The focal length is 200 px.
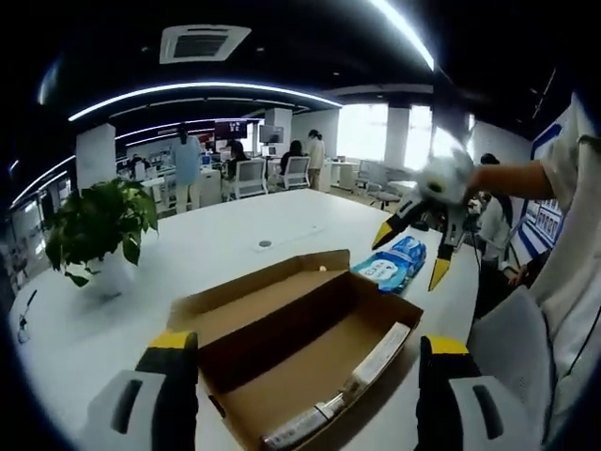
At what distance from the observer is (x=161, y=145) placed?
4271 mm

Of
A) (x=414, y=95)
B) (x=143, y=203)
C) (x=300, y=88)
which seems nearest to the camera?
(x=143, y=203)

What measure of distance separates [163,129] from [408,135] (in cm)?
693.1

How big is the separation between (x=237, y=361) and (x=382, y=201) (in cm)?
298.1

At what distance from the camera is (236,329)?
221mm

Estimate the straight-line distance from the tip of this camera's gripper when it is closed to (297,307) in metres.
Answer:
0.163

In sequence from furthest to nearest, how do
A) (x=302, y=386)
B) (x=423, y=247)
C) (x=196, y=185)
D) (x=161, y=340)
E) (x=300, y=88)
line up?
(x=300, y=88) → (x=196, y=185) → (x=423, y=247) → (x=302, y=386) → (x=161, y=340)

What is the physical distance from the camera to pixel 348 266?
355 mm

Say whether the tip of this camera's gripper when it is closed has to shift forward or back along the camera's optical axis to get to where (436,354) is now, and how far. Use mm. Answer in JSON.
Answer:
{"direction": "back", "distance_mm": 54}

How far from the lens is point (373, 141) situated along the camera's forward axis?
4256 mm

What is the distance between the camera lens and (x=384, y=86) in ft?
9.857

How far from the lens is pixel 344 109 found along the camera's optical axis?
447.4 cm

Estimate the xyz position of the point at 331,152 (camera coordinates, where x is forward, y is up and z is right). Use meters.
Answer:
(5.086, 2.585, 0.615)

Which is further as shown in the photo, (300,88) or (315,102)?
(315,102)

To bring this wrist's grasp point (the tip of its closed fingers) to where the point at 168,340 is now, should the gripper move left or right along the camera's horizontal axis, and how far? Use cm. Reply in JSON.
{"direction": "left", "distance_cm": 7.1}

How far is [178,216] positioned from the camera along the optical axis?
823 mm

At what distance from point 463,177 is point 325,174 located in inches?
162.04

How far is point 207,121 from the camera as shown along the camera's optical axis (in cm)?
471.2

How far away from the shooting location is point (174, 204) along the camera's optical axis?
237.5cm

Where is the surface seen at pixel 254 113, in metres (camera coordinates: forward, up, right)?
(5.332, 4.388, -1.827)

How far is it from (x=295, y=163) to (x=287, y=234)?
251.6 centimetres

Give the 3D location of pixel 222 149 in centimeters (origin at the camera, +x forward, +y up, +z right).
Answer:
(282.7, 161.0, -148.2)

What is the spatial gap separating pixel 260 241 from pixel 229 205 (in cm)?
49.1

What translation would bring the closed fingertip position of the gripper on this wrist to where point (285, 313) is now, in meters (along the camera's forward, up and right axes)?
(0.144, -0.046, -0.031)

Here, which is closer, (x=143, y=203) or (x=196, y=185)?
(x=143, y=203)

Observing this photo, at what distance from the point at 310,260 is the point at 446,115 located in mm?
1041

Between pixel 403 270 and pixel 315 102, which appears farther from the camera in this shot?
pixel 315 102
